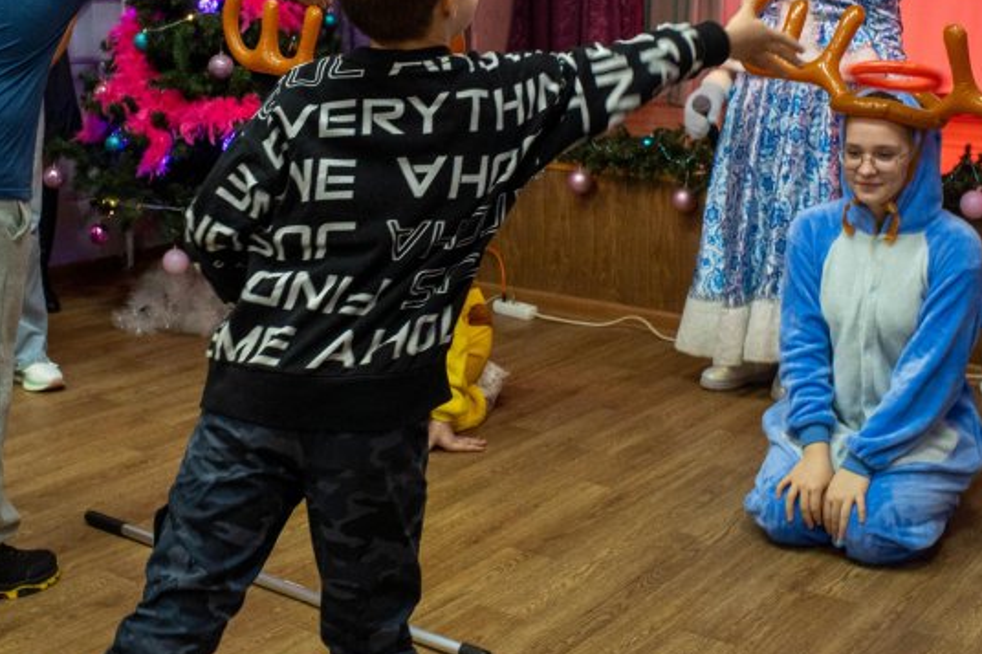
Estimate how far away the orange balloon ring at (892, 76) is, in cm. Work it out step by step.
Opposite edges: (843, 69), (943, 83)
True size ≈ 20.7 cm
Size in pixels = √((943 - 843)² + (83 - 69)²) = 101 px
Focal length ≈ 1560 px
Depth = focal length · true size / size in pixels = 1560 · 20.7 / 101 = 319.7 cm
